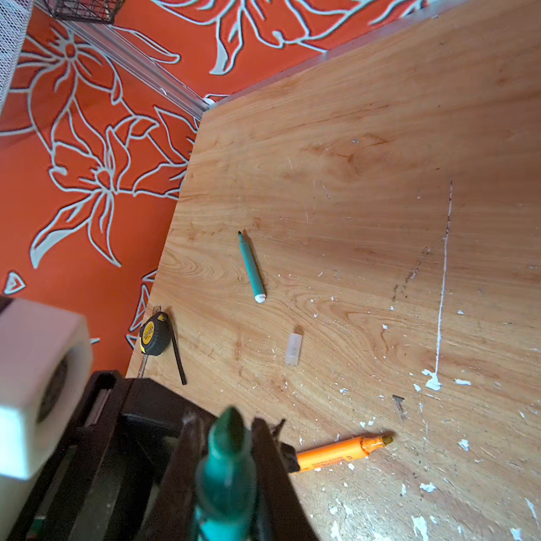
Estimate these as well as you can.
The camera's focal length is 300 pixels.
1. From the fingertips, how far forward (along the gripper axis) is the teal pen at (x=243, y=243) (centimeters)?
37.7 centimeters ahead.
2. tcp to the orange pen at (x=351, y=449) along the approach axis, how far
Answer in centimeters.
11.6 centimeters.
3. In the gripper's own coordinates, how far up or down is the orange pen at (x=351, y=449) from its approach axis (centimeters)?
Shift 18.7 centimeters down.
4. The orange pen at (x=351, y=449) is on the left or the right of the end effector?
My answer: right.
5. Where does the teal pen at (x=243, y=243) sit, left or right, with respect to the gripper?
Right, judging by the image.
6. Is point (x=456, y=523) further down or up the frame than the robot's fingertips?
Point (x=456, y=523) is further down in the frame.
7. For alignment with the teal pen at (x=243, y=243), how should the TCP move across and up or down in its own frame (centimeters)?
You'd move 3.2 centimeters right and 10.3 centimeters down.
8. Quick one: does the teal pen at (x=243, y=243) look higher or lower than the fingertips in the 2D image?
The teal pen at (x=243, y=243) is higher in the 2D image.
